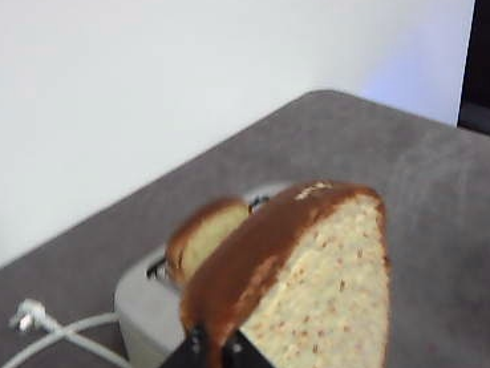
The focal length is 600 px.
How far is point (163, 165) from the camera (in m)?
1.038
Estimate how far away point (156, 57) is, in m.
0.931
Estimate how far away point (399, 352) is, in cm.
68.5
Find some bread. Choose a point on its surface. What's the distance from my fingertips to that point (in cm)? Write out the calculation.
Where the fingertips would meet: pixel (215, 348), depth ~ 13.3 cm
Bread: pixel (219, 218), depth ~ 55.6 cm
Ahead = object depth - fingertip depth = 55.6 - 13.3 = 42.3 cm
Right of the fingertips ~ 0.4 cm
Down from the fingertips ~ -3.4 cm
Straight-line distance = sqrt(ahead**2 + right**2 + down**2) = sqrt(42.3**2 + 0.4**2 + (-3.4)**2) = 42.4 cm
